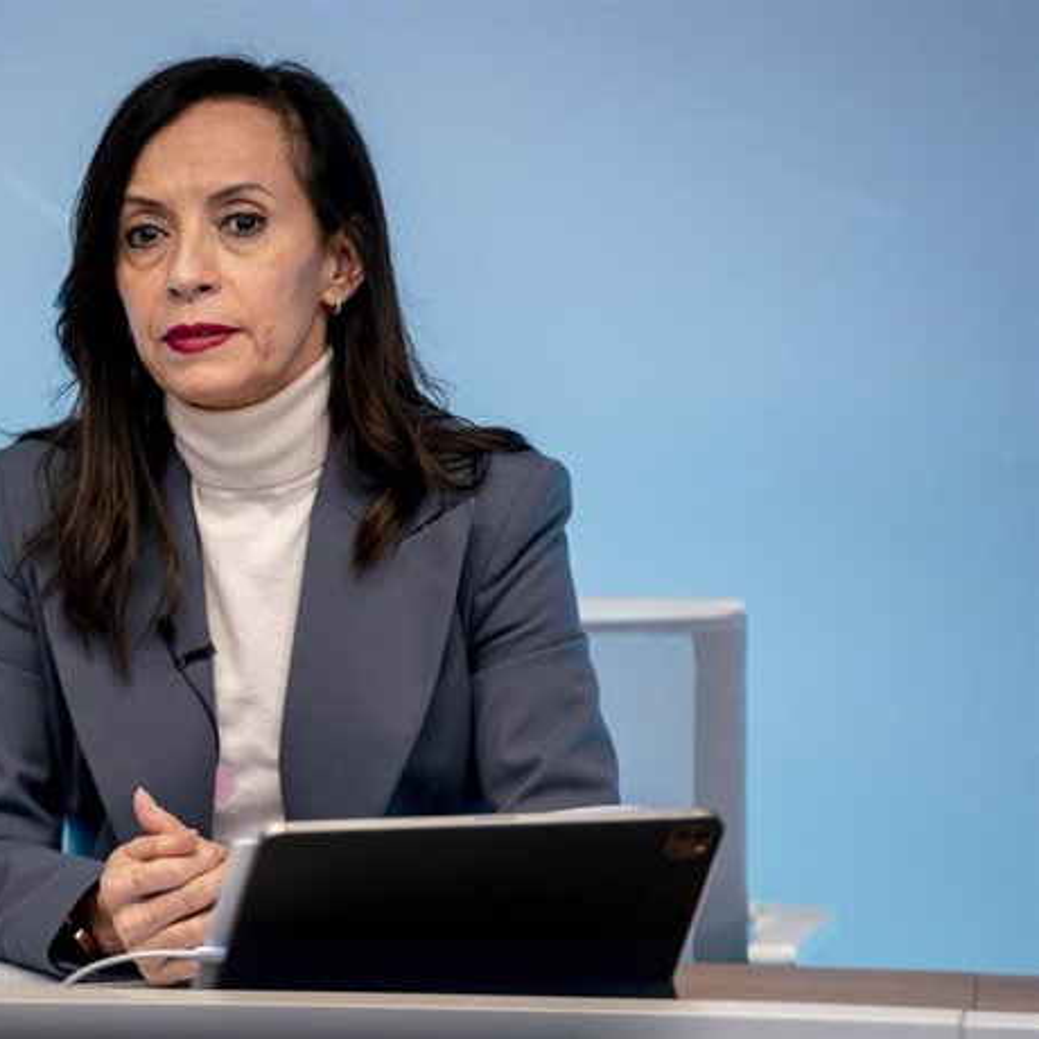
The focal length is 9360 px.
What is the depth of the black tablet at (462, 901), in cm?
533.3
